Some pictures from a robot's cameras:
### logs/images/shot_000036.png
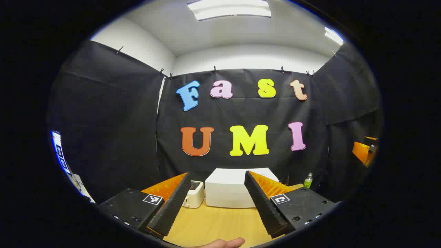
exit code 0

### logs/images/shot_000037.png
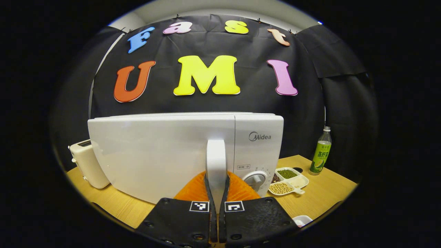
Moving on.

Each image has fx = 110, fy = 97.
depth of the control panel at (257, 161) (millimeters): 140
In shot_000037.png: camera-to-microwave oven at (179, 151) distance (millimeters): 130
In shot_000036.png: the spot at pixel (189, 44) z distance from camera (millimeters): 1653
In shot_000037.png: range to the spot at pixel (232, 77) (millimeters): 536
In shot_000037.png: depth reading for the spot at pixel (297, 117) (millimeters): 543
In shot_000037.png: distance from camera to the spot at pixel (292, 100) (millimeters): 538
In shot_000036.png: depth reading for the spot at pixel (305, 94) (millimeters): 862
